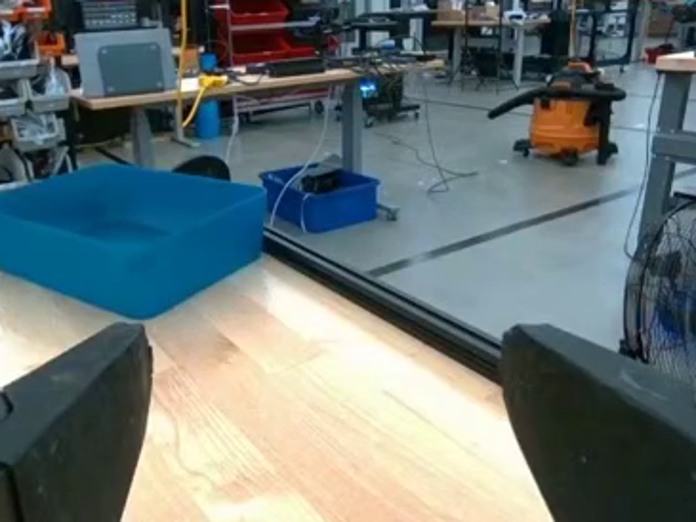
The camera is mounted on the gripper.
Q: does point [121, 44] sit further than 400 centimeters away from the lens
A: no
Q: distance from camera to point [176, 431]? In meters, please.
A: approximately 0.364 meters
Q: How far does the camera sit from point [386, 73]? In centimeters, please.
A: approximately 285.7 centimeters
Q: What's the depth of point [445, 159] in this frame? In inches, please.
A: approximately 158.0 inches
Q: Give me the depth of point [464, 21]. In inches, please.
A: approximately 190.2 inches
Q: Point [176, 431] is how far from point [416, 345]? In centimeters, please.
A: approximately 17.9 centimeters
